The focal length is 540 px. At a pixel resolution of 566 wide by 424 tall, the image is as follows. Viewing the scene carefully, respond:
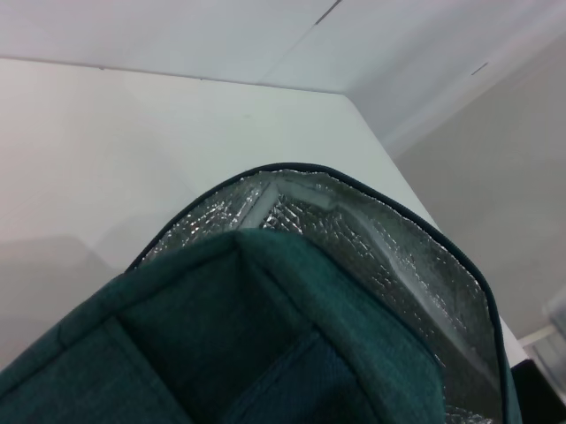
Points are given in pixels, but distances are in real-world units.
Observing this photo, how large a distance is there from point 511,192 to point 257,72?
104.1cm

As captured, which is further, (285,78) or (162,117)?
(285,78)

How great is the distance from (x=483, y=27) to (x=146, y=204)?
71.3 centimetres

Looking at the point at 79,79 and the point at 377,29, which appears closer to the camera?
the point at 79,79

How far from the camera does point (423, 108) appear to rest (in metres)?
1.183

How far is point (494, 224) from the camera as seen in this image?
1.471 m

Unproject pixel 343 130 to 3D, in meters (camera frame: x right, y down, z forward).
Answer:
(0.095, -0.121, 0.773)

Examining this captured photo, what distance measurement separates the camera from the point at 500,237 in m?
1.474

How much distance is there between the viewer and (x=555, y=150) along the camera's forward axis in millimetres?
1367

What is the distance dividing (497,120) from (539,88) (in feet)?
0.396

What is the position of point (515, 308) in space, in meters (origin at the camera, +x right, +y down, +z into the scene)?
(0.660, 0.263, 1.511)

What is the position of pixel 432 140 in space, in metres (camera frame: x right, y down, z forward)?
(0.424, -0.203, 1.477)

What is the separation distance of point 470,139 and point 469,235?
268 mm

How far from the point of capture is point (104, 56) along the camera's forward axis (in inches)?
17.65

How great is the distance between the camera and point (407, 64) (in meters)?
0.861

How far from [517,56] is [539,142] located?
26.9 cm

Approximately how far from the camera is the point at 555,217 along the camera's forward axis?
1.407 metres

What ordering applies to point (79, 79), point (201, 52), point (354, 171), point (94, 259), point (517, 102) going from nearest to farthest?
point (94, 259)
point (79, 79)
point (201, 52)
point (354, 171)
point (517, 102)

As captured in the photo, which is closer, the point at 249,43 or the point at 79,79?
the point at 79,79

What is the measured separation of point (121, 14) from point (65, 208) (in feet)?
0.510

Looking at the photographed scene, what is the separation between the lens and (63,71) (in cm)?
43.0

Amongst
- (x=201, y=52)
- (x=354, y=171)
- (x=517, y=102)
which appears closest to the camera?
(x=201, y=52)

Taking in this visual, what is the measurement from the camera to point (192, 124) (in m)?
0.520
